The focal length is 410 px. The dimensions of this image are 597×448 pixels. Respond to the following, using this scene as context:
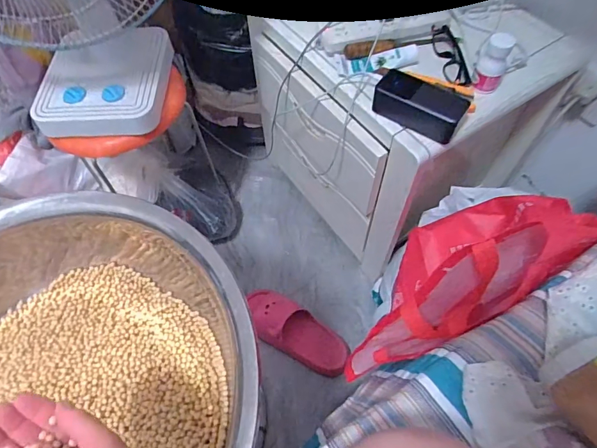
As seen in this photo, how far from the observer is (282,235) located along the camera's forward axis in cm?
111.0

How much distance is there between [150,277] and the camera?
22.26 inches

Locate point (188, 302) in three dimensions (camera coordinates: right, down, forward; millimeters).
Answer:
(-151, 107, 551)

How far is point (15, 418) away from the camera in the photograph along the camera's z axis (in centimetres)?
29.4

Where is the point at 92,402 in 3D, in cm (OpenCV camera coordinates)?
(-23.6, 20.4, 45.6)

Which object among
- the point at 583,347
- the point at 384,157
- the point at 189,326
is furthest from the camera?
the point at 384,157

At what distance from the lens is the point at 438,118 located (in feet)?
1.99

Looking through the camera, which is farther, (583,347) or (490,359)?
(490,359)

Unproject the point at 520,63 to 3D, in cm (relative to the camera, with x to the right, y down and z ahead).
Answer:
(38.4, -27.9, 72.4)

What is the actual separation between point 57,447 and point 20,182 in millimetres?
905

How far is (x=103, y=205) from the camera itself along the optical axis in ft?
1.62

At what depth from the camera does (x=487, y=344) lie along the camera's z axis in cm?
44.3

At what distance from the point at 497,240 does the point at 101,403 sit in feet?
1.61

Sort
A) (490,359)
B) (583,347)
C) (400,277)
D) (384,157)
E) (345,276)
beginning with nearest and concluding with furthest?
(583,347) < (490,359) < (384,157) < (400,277) < (345,276)

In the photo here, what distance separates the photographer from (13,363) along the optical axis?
497mm

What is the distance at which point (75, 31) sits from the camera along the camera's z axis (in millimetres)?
814

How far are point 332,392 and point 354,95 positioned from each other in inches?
23.98

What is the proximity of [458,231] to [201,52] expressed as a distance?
75.3 cm

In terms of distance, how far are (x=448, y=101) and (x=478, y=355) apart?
35.9cm

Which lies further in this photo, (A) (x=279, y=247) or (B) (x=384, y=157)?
(A) (x=279, y=247)

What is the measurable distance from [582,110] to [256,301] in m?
0.82

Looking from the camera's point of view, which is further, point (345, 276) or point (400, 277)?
point (345, 276)

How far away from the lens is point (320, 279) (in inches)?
40.76
